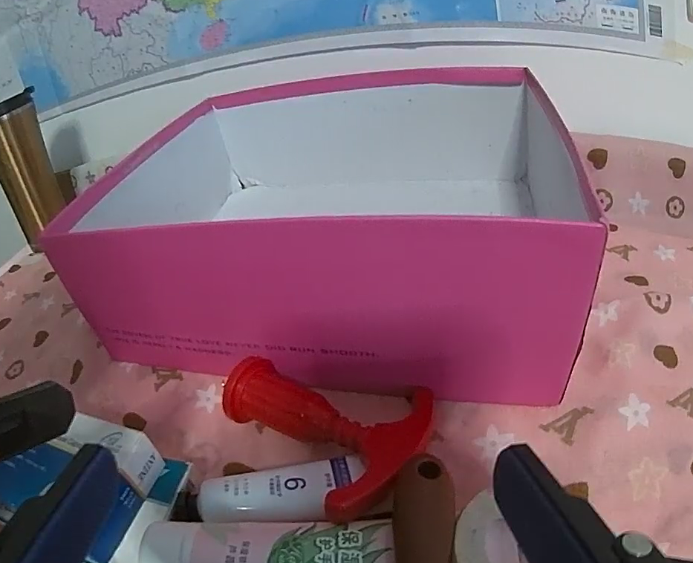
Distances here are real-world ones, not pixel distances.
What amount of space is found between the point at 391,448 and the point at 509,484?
8.4 centimetres

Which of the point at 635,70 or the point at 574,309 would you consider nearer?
the point at 574,309

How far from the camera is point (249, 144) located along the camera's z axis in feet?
1.371

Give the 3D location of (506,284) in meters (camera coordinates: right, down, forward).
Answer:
(0.059, 0.000, 0.162)

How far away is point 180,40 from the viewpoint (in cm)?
41.2

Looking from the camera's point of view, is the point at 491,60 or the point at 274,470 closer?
the point at 274,470

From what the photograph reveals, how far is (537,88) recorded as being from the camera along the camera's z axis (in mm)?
270

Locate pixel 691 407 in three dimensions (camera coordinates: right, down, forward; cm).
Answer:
(17.0, 5.5, 17.1)

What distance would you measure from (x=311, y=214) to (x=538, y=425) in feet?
0.858

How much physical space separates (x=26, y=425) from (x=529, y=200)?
1.154ft

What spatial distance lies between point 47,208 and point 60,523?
0.517 m

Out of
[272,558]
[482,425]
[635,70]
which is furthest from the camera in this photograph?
[635,70]

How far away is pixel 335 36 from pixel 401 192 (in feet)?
0.512

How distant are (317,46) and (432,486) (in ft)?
1.232

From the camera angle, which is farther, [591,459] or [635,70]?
[635,70]

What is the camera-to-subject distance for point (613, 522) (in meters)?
0.139

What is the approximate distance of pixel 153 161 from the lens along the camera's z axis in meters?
0.328

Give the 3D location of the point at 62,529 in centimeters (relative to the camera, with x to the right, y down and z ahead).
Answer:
(-5.1, 4.4, 6.2)

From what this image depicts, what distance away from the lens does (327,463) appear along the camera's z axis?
6.85 inches

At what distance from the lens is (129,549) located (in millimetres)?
146

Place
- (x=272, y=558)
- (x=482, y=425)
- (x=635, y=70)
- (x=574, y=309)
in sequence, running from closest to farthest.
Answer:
(x=272, y=558)
(x=574, y=309)
(x=482, y=425)
(x=635, y=70)

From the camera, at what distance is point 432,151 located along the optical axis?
0.375 meters

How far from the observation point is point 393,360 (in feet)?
0.665
